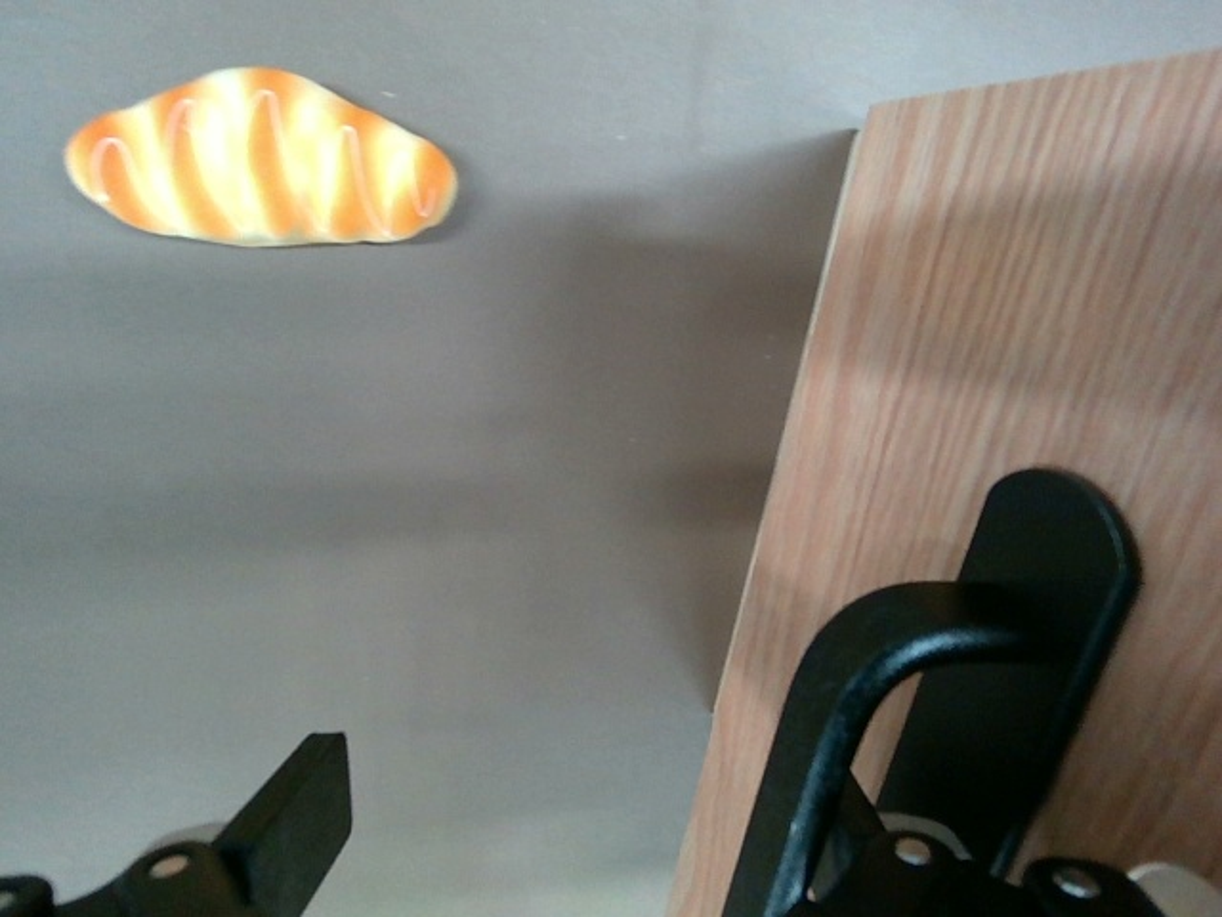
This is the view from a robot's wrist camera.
Assess: is the orange-striped bread roll too wide for a finger spread of 4 cm? True or false? True.
To bring the handle to the orange-striped bread roll, is the motion to the right or to the left in the image? Left.
Relative to where the orange-striped bread roll is, is the handle farther from the lens or closer to it? Closer.
On screen, relative to the handle, is the orange-striped bread roll up or down? Up.
